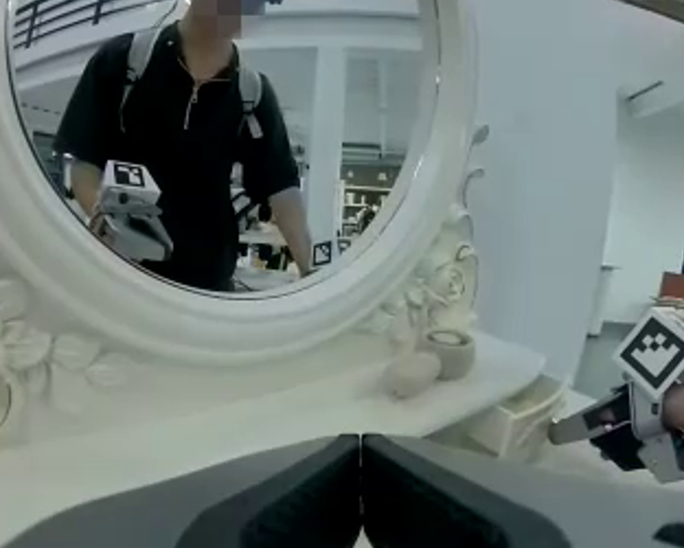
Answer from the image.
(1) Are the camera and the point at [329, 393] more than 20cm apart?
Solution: yes
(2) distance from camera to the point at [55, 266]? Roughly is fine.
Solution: about 18cm
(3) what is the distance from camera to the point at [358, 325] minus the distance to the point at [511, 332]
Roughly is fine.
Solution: about -35cm
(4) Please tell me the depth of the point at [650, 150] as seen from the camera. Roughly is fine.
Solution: about 265cm
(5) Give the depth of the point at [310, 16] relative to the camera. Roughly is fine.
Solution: about 236cm
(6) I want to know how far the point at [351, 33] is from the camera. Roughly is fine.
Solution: about 238cm
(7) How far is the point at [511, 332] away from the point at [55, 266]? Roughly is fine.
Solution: about 80cm
